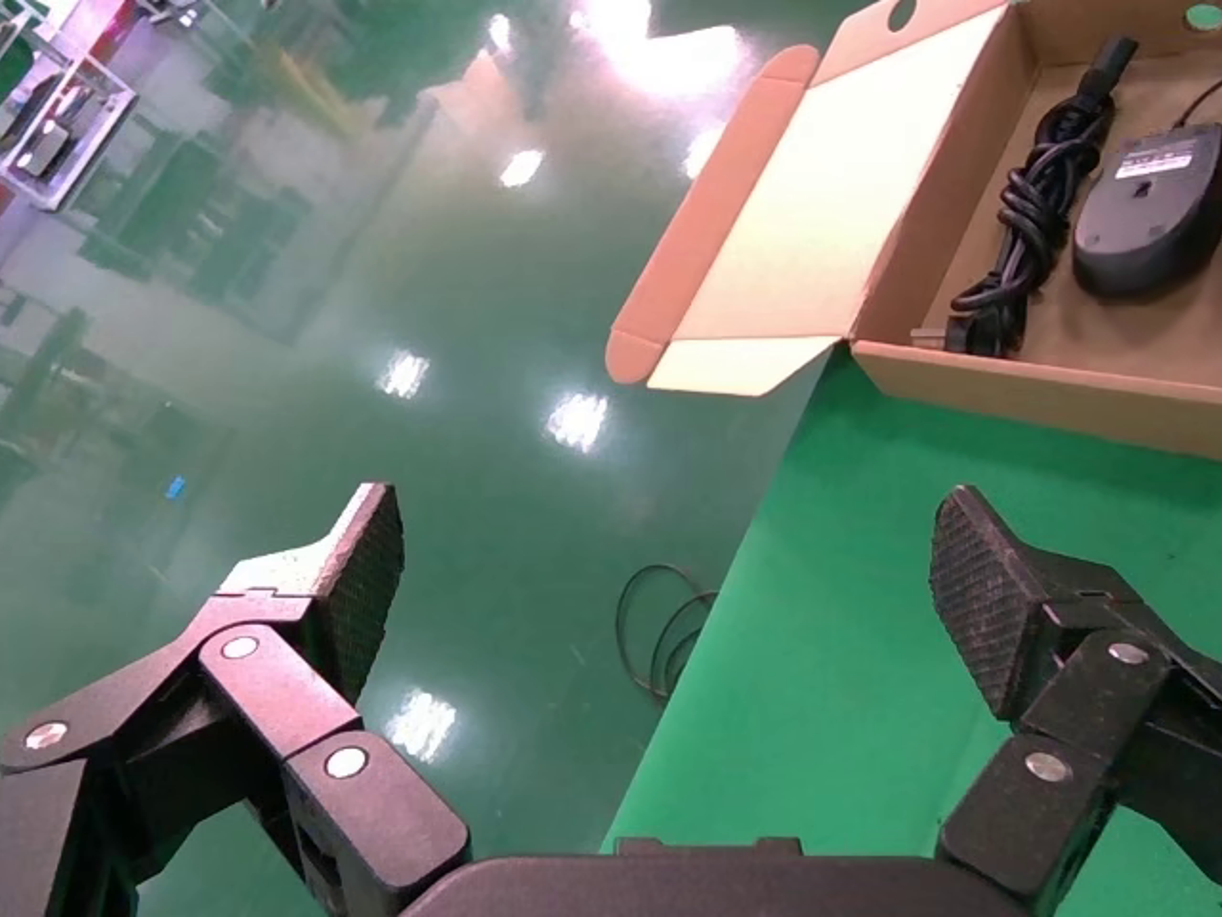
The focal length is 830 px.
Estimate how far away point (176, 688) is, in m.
0.105
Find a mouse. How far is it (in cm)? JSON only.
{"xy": [1152, 220], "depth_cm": 39.2}
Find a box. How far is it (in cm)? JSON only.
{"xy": [837, 230], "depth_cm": 50.3}
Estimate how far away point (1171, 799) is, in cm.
10.1
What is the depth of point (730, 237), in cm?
60.4
